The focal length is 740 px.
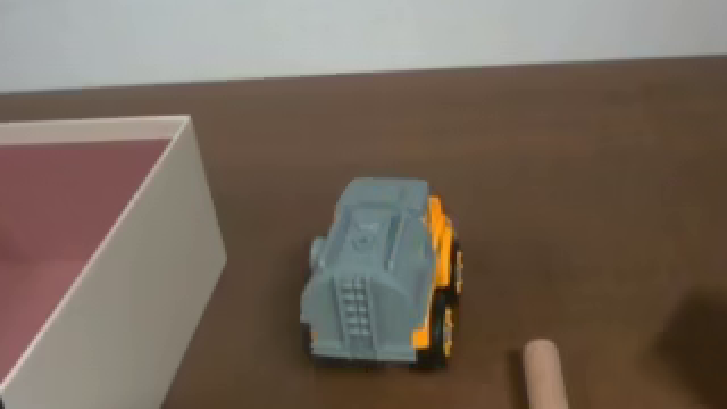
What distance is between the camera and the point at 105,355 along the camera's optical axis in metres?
0.286

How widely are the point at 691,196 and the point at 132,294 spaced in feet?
1.010

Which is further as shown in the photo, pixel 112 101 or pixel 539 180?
pixel 112 101

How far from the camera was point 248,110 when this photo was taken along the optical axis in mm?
585

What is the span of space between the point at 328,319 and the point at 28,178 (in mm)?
203

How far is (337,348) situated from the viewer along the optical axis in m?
0.314

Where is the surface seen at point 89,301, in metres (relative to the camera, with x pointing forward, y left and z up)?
(0.274, 0.101, -0.035)

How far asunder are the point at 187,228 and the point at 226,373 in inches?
2.88

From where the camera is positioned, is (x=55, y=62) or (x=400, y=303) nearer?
(x=400, y=303)

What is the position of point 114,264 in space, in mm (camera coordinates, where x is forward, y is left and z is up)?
(292, 98, -23)

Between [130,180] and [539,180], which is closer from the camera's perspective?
[130,180]

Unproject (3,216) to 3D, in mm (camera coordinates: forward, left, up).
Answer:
(421, 205, -7)

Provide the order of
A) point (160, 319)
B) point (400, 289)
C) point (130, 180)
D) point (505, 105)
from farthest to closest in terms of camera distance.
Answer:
point (505, 105) → point (130, 180) → point (160, 319) → point (400, 289)

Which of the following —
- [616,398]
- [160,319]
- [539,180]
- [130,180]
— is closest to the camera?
[616,398]

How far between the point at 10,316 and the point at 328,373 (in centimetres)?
18.2

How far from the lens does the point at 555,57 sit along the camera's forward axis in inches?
24.38

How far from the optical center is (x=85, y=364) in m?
0.271

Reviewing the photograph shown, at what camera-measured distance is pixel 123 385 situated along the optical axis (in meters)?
0.299

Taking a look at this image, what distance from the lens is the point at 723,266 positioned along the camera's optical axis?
36.8cm

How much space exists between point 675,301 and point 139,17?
19.27 inches

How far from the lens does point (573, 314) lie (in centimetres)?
35.2

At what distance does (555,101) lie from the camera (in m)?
0.539

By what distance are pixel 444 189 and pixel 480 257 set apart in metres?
0.072
